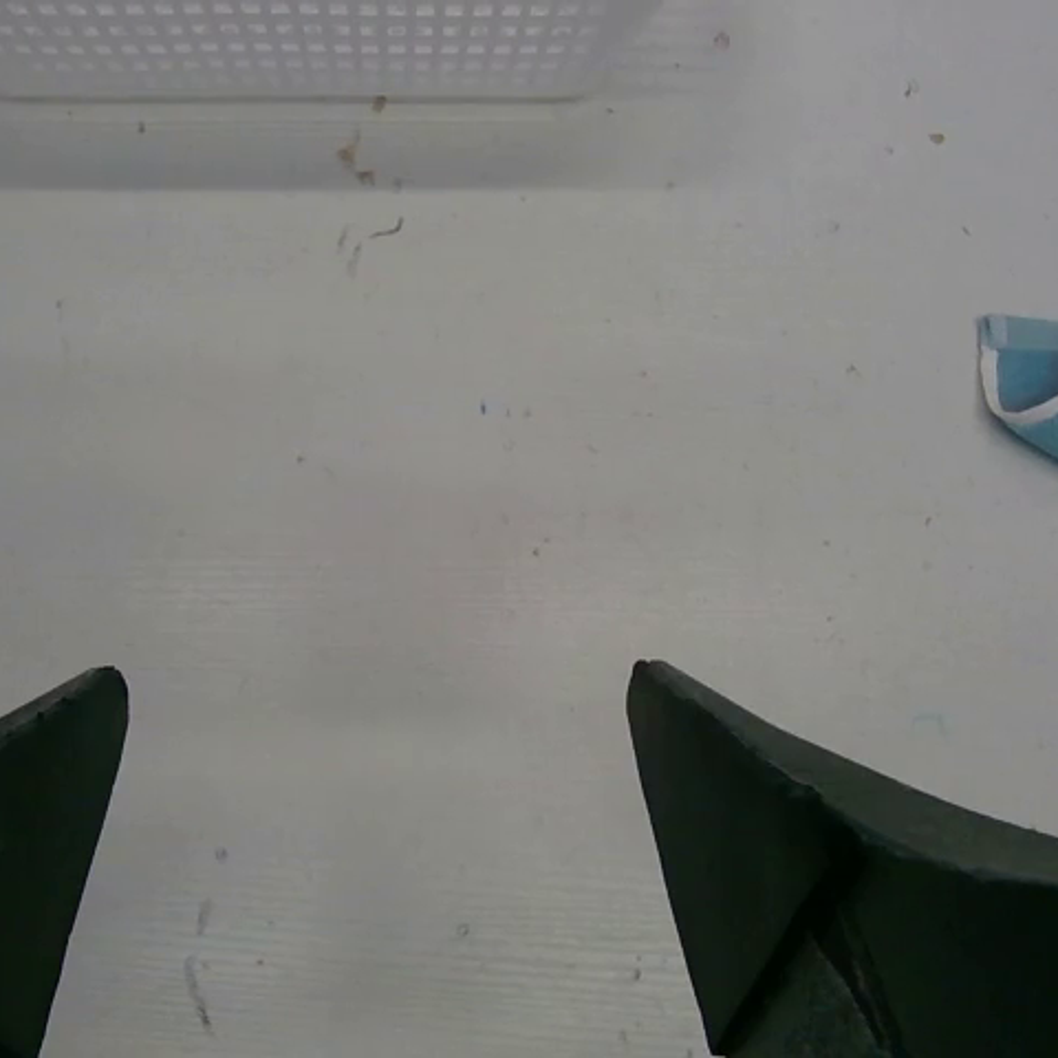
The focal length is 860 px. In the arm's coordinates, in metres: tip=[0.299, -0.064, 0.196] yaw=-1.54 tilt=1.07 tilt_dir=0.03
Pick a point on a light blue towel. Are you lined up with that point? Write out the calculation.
Light blue towel: at (1045, 373)
Spot straight below the gripper: (396, 711)
Offset right in the image ≈ 0.275 m
Offset up in the image ≈ 0.142 m
Image right, in the arm's axes = (cos(yaw), sin(yaw)) = (cos(-1.54), sin(-1.54)) = (0.031, -1.000)
Image up, in the arm's axes = (-sin(yaw), cos(yaw)) = (1.000, 0.031)
Move = offset right × image right + offset up × image up = 0.275 × (0.031, -1.000) + 0.142 × (1.000, 0.031) = (0.151, -0.271) m
Goal = tip + move = (0.299, -0.064) + (0.151, -0.271) = (0.450, -0.335) m
Length of the move = √(0.151² + (-0.271)²) = 0.310 m
Lined up (within 0.02 m)? 0.310 ≥ 0.02, so no
